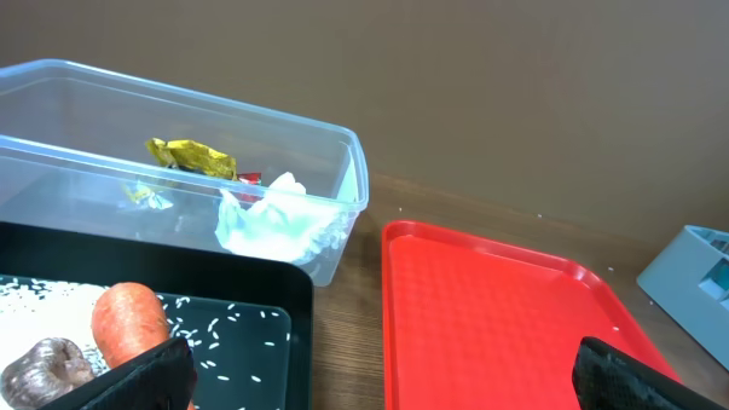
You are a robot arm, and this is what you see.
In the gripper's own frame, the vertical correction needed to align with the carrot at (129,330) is 87 mm down.
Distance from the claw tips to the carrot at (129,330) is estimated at 203 mm.
